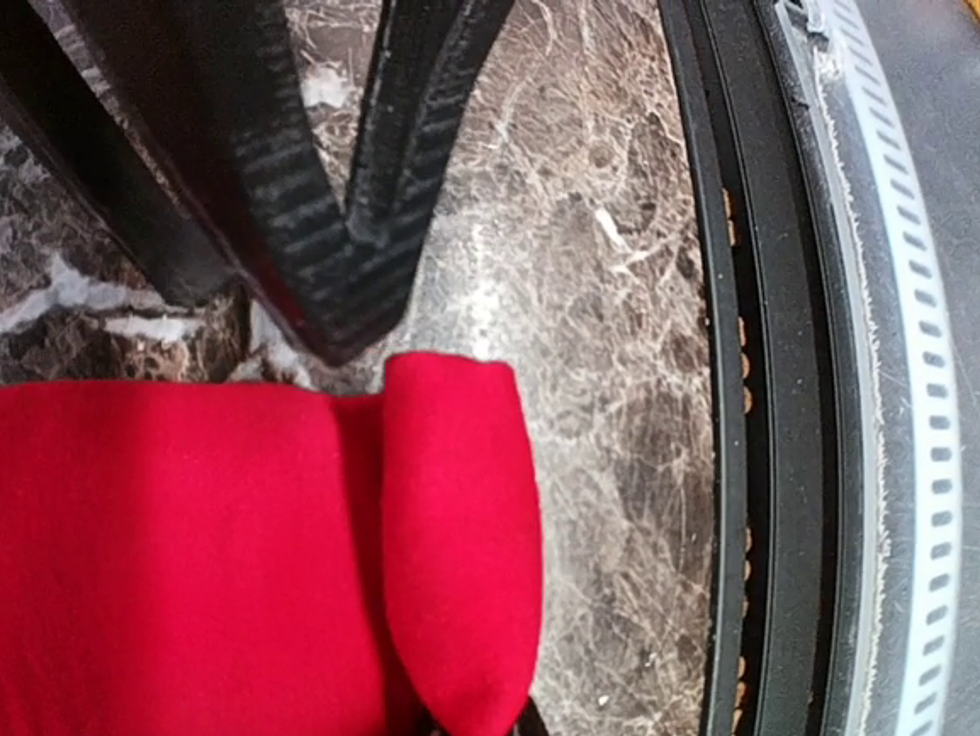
[request] How far off is the red fabric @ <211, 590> from whoever took this picture? In meters, please. Reply in plain English.
[reply] It's roughly 0.082 metres from the lens.
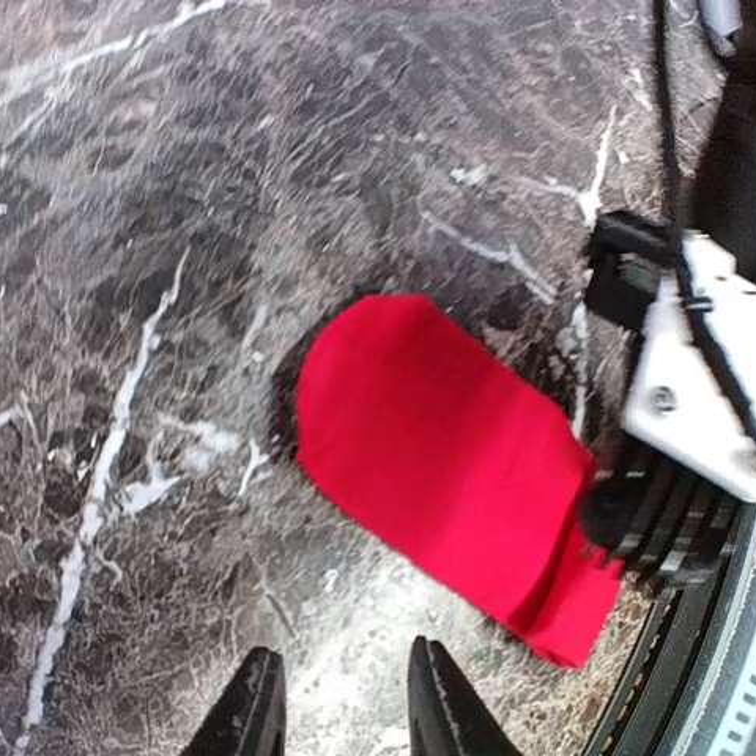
[request] How far off is the red fabric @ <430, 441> from whoever took this picture? In meters, please. Reply in plain English.
[reply] It's roughly 0.185 metres from the lens.
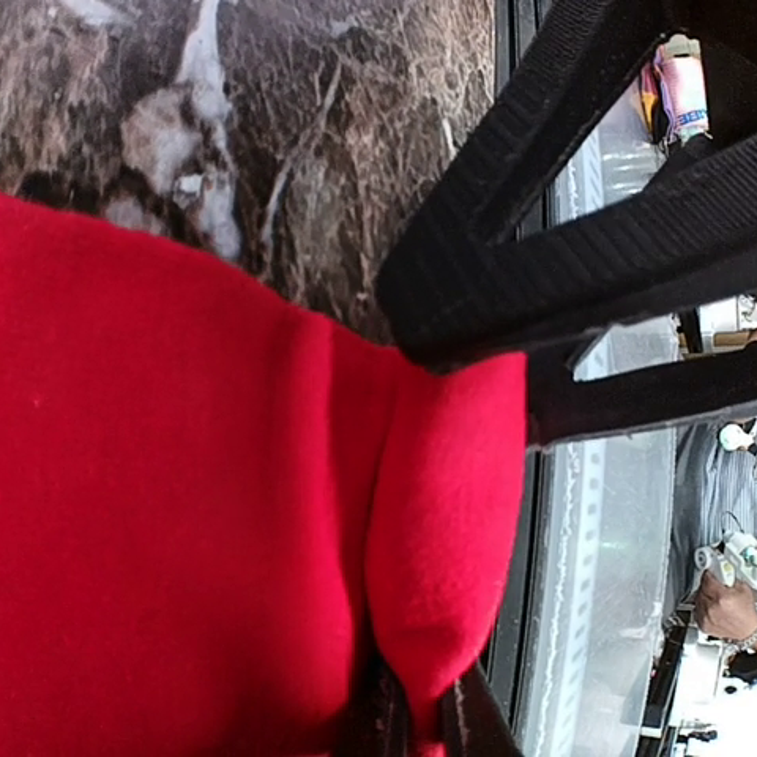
[request] How far off is the red fabric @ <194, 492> from whoever took this picture? In meters, please. Reply in plain English.
[reply] It's roughly 0.059 metres from the lens.
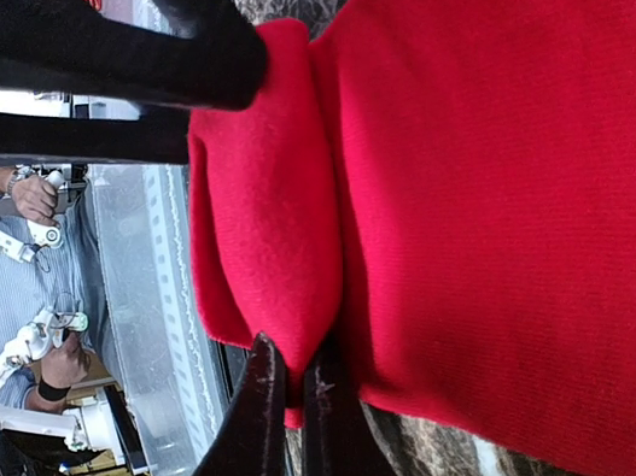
[request] How far off is the red fabric @ <453, 176> from whoever took this picture? In meters, please. Reply in plain English.
[reply] It's roughly 0.058 metres from the lens.
